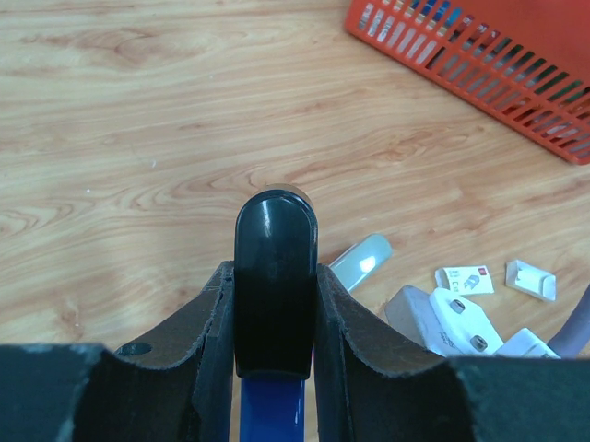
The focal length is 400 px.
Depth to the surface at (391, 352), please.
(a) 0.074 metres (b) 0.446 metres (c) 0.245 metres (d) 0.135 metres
(a)
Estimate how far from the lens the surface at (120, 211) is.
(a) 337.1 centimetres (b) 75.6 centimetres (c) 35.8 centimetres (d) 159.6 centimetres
(c)
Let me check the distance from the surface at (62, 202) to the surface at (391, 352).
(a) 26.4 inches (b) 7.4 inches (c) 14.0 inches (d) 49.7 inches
(c)
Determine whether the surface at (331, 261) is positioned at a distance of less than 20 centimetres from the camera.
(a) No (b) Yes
(a)
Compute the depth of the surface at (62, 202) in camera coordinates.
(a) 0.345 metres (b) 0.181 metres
(a)
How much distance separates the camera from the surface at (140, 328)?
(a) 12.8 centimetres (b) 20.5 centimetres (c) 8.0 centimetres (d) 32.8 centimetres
(d)
